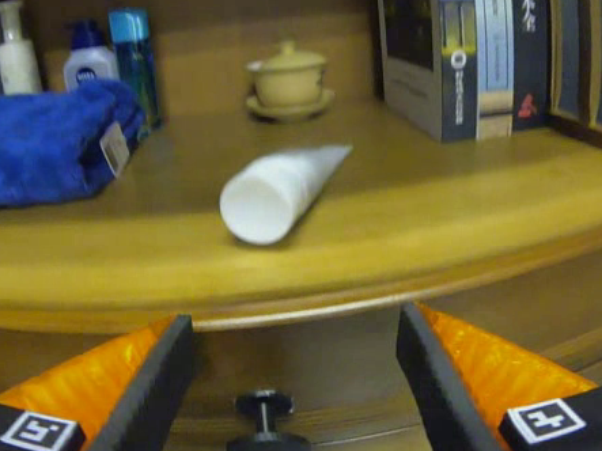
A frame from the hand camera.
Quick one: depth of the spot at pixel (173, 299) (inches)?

7.4 in, roughly.

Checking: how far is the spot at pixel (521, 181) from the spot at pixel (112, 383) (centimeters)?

I get 25.1 cm.

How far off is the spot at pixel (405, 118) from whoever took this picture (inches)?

I'd estimate 15.5 in.

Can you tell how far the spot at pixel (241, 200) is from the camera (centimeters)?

The spot at pixel (241, 200) sits about 20.7 cm away.

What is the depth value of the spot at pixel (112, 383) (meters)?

0.107 m from the camera.

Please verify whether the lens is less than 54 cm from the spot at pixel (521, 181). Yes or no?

Yes.

